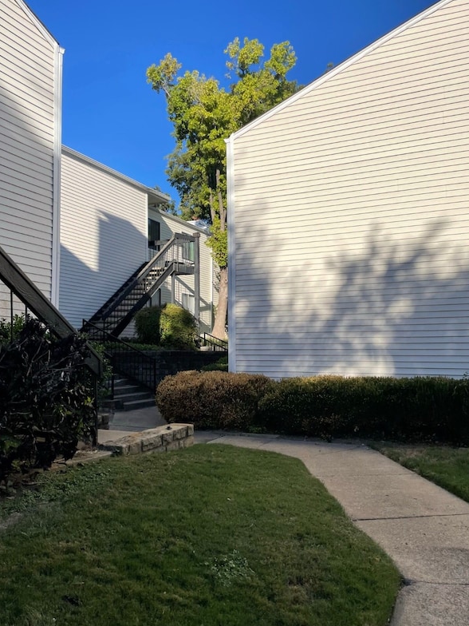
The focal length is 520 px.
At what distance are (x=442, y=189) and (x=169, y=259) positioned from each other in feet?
41.8

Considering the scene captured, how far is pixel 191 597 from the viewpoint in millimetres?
2744

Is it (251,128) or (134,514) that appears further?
(251,128)

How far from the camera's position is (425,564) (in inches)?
138

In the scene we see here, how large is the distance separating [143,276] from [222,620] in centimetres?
1632

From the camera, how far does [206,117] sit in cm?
2279

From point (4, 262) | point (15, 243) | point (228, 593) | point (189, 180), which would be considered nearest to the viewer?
point (228, 593)

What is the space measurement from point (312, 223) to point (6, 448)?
7.99m

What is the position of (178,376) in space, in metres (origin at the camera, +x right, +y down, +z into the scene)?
(-1.04, 1.17, 9.52)

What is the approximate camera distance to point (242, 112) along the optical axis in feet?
78.3

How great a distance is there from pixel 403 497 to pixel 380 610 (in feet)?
8.22

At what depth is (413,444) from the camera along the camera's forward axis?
7.89 m

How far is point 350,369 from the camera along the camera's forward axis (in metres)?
10.1

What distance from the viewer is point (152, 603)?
8.64 feet

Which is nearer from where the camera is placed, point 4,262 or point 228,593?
point 228,593

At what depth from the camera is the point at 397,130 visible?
9916mm

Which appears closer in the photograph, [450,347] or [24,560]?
[24,560]

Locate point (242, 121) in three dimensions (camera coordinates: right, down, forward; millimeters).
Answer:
(352, -8856, 23938)

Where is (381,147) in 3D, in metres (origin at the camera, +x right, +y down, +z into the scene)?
(2.86, -3.22, 10.03)

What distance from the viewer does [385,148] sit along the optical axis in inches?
393

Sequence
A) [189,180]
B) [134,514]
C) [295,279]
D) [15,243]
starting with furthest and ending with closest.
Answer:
[189,180] → [295,279] → [15,243] → [134,514]

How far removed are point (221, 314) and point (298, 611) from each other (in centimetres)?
2075

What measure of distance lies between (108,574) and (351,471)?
13.1ft
